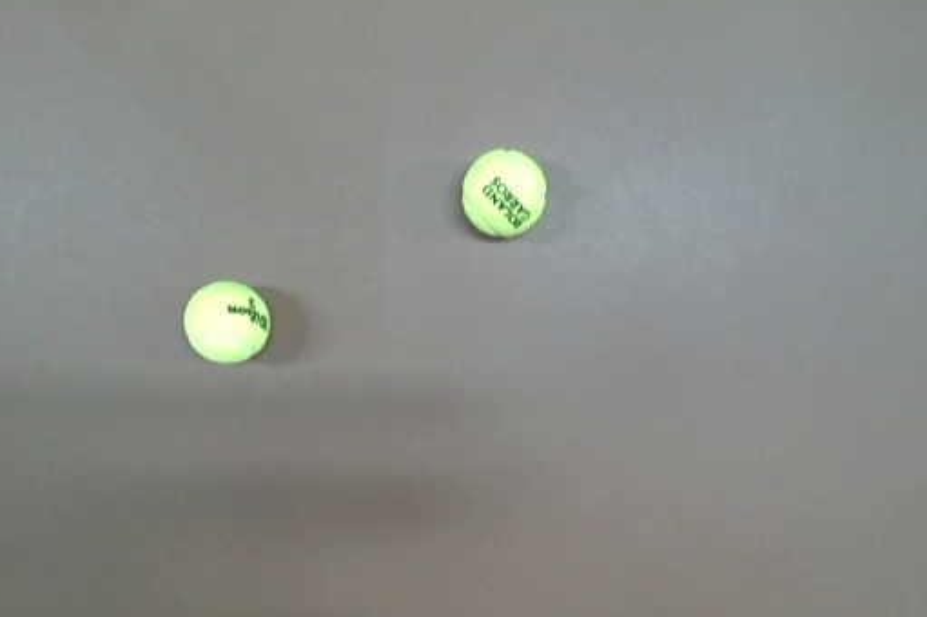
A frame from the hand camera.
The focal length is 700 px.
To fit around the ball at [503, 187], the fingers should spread 65 millimetres.
